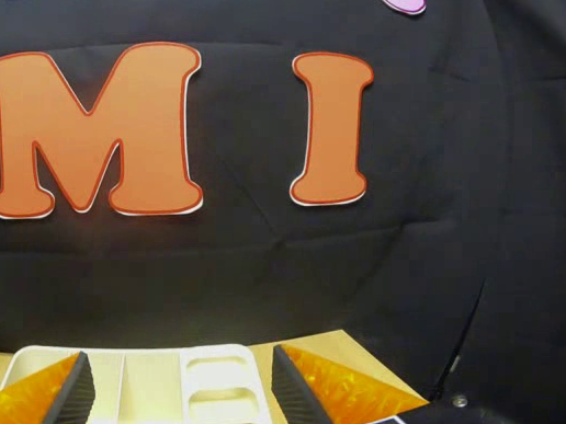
what is distance of point <180, 287> to the camera
A rough figure will do. Approximately 597 mm.
Which of point <80, 195> and point <391, 287> is the camera farther from? Point <391, 287>.
Farther one, point <297, 160> or point <428, 151>? Point <428, 151>.
Estimate the true distance between point <236, 389> and point <297, 160>. A rough figure will do. Approximately 399 mm.
Need depth of point <236, 389> from the camera. A rough figure will do. Approximately 390 mm.
Say the depth of point <245, 31>. A rough figure will do. Approximately 501 mm.
What's the 3D distance point <80, 195> to point <180, 287>? A rough figure will do. Approximately 255 mm.
